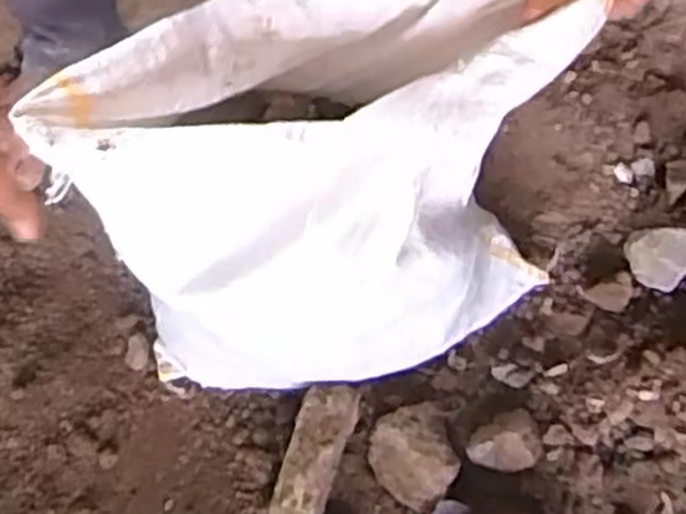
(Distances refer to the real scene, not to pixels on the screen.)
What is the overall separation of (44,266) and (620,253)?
0.593 m

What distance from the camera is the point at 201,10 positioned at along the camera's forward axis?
57.7cm

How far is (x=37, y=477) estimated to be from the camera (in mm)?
820

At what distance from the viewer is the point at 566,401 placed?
0.848 meters

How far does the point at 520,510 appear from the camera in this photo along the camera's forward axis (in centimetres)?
79.1

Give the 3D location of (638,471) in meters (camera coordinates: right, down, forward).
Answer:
(0.262, 0.191, 0.846)

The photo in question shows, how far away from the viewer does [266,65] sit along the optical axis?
614mm

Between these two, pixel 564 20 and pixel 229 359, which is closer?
pixel 564 20

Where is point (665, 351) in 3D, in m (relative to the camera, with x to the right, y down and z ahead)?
(0.289, 0.083, 0.842)

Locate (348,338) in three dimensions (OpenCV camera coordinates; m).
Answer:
(0.002, 0.067, 0.742)

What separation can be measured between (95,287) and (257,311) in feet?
0.945

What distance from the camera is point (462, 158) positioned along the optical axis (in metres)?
0.636

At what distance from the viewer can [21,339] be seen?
0.862m

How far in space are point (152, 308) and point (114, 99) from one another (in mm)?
372

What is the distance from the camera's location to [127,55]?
21.52 inches

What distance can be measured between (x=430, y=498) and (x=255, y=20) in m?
0.465

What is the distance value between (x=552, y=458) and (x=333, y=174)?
403 millimetres

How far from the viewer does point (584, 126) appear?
95.9 cm

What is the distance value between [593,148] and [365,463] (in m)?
0.410
